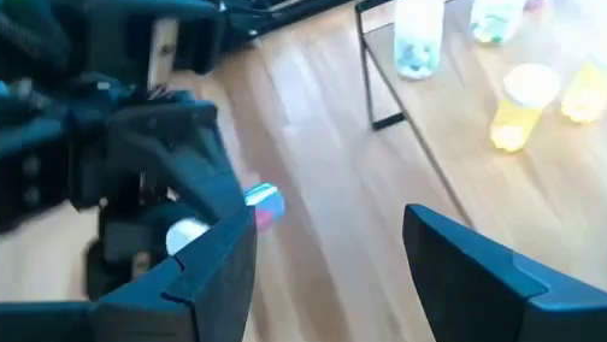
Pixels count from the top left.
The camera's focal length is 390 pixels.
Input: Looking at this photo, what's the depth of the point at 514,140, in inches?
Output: 10.0 inches.
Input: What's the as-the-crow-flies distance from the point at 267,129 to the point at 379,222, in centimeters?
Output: 18.3 centimeters.
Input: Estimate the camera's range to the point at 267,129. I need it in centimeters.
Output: 49.1 centimeters.
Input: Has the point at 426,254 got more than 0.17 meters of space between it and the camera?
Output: No.
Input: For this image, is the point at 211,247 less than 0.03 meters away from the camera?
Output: No.
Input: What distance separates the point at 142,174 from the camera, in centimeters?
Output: 20.0 centimeters.
